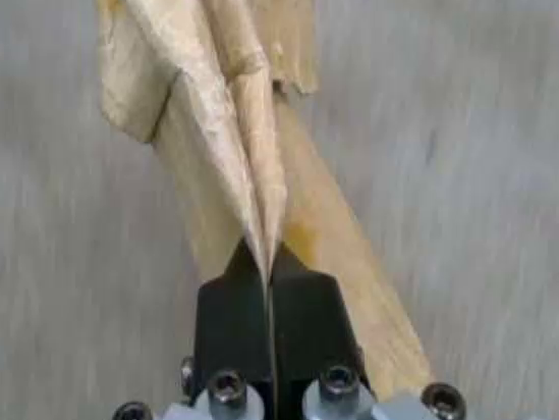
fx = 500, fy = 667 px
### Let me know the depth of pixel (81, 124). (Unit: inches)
about 11.5 in

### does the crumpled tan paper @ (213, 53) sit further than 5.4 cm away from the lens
yep

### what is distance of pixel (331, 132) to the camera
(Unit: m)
about 0.316 m

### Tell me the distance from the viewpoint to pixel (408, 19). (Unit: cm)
about 39.6 cm

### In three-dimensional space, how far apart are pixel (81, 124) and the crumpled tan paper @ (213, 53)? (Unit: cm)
about 19.4 cm

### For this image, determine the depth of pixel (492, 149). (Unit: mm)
about 323 mm

